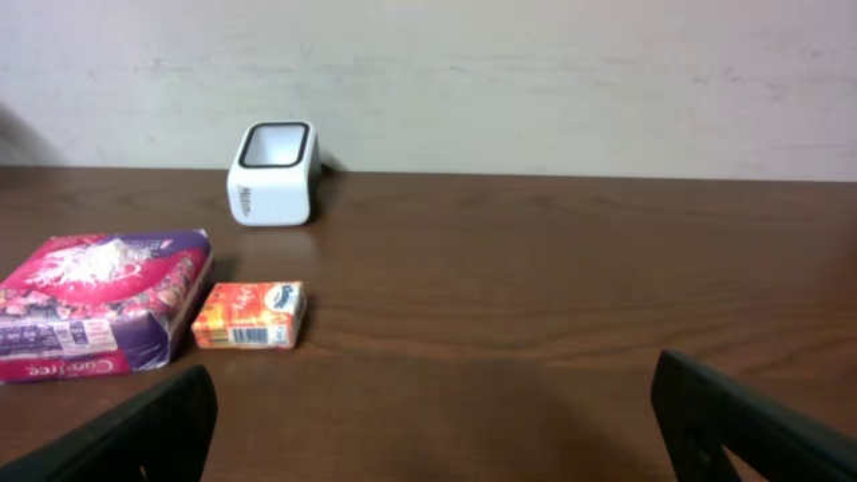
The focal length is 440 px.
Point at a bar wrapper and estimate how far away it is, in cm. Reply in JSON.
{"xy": [251, 312], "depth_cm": 31.5}
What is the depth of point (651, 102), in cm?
53.0
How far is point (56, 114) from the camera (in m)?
0.613
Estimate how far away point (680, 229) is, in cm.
46.6
